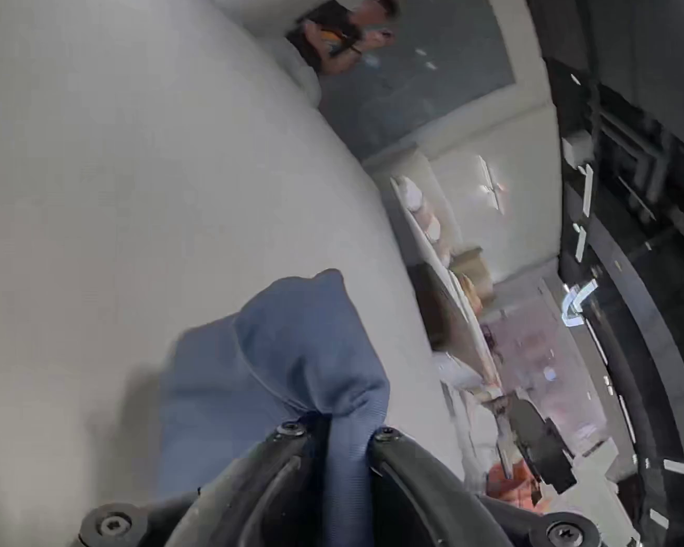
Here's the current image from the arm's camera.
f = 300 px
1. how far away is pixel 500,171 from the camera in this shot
approx. 3444 mm
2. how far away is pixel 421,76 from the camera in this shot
approx. 2467 mm
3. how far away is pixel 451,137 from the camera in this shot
approx. 3050 mm
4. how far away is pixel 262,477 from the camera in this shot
approx. 63 mm
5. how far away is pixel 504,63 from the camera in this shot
approx. 2309 mm
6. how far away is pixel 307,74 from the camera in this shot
approx. 1318 mm
